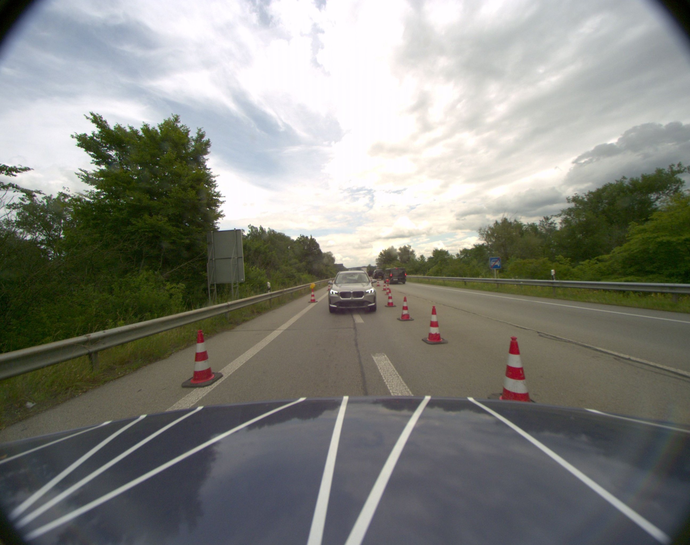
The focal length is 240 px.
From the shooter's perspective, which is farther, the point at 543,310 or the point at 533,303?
the point at 533,303

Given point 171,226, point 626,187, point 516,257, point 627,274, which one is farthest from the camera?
point 626,187

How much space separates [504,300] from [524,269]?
9.69 meters

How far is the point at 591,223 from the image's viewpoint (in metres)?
46.0

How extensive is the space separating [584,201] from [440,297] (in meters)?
68.9

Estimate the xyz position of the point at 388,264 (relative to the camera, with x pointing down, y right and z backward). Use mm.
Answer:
(-3253, 13578, -77614)

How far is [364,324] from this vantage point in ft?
25.6

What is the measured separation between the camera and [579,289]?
1025 cm

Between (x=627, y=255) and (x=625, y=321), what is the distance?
26.9 ft

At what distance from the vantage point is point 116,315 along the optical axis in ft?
22.9

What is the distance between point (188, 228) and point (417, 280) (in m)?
30.5

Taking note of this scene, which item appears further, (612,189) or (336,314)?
(612,189)

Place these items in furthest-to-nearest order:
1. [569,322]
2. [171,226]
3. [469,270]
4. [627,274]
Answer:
[469,270], [627,274], [171,226], [569,322]

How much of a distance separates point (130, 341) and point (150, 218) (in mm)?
7830

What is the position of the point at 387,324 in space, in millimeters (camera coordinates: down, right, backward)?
(1544, 1289, -7546)

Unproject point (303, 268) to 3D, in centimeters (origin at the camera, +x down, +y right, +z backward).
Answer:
(-107, -654, -3731)

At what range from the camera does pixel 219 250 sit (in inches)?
436

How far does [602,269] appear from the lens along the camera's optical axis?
13.5 metres

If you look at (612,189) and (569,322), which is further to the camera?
(612,189)

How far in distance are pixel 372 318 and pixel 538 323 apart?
193 inches

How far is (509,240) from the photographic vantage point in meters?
39.3

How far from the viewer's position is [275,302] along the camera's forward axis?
1317 cm

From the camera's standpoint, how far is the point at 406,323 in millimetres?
7421
